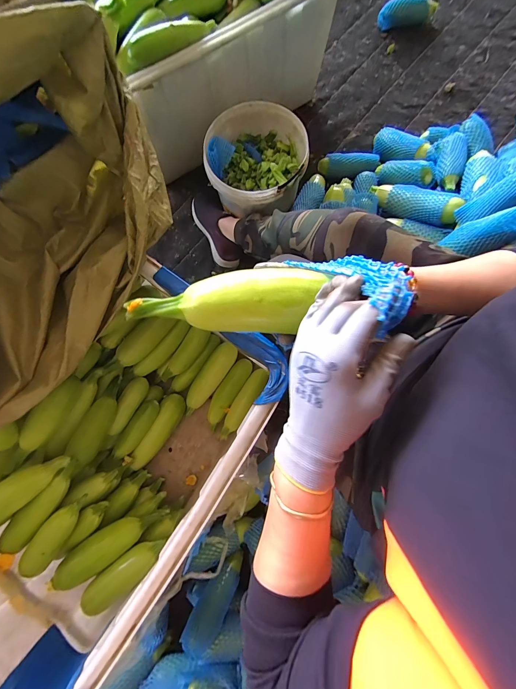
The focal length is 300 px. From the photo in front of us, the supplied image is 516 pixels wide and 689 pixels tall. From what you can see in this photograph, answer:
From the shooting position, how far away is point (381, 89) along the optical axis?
944 mm

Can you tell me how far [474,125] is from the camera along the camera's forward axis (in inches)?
30.53

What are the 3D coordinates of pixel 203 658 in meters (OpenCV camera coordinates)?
(-0.118, 0.666, 0.675)

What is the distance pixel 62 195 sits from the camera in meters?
0.50

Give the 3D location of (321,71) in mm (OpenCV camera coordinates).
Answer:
(218, -938, 957)

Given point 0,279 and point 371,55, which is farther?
point 371,55

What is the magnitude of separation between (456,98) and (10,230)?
1.32 meters

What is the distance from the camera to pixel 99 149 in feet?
1.49

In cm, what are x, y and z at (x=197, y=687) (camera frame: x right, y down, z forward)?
(-12.2, 68.0, 63.6)

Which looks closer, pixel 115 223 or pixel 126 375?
pixel 115 223

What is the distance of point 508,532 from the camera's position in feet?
0.59

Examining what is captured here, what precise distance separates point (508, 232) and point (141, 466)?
3.276 ft

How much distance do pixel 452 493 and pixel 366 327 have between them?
12.8 centimetres

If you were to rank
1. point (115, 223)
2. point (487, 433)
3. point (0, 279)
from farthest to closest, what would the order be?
point (115, 223), point (0, 279), point (487, 433)

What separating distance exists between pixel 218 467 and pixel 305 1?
1.01m

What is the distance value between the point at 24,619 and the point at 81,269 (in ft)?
2.09

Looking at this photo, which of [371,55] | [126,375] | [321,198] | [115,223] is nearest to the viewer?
[115,223]

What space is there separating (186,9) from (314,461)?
1041 mm

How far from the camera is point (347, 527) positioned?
2.436 ft

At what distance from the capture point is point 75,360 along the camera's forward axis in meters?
0.49

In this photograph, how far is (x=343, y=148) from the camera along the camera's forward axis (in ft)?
3.13

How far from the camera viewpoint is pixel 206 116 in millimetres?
817

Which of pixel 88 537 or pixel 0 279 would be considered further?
pixel 88 537
